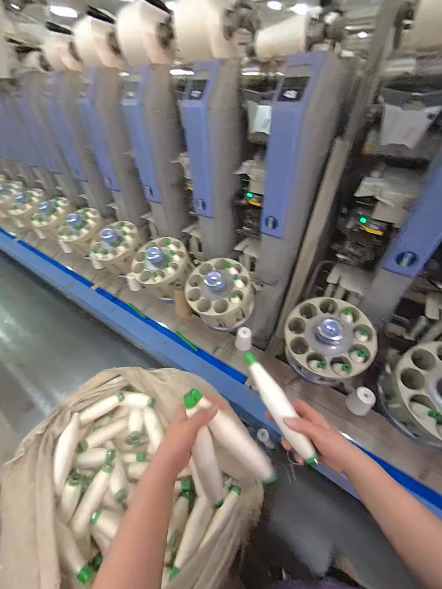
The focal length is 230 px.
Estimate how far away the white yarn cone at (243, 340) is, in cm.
85.3
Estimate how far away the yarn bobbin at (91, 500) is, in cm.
49.1
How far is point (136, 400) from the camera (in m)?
0.622
